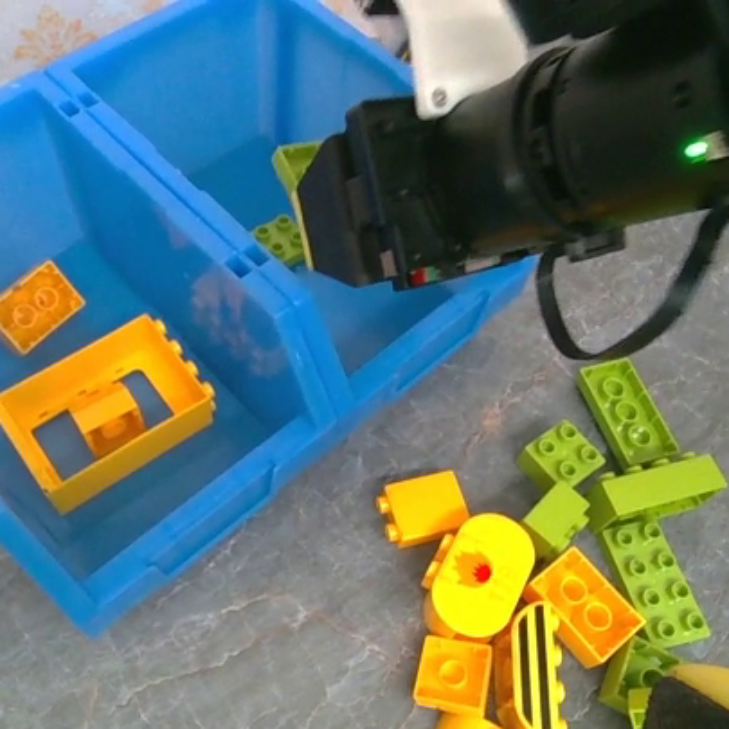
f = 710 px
The orange brick — how wide is it in reality in meters? No need to be exact.
Answer:
I'd put it at 0.05 m.
